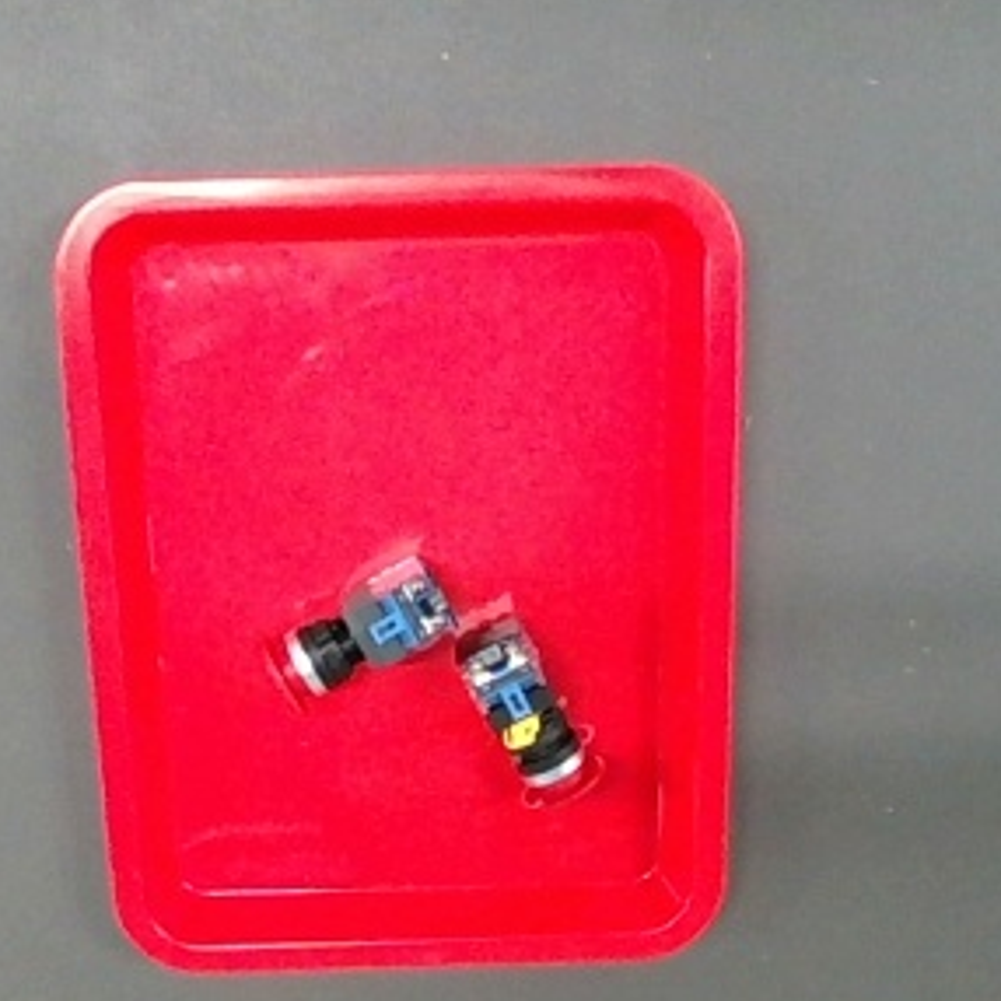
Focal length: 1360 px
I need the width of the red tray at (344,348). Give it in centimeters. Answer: 26.9 cm.
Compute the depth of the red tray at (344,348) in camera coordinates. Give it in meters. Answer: 0.553 m.
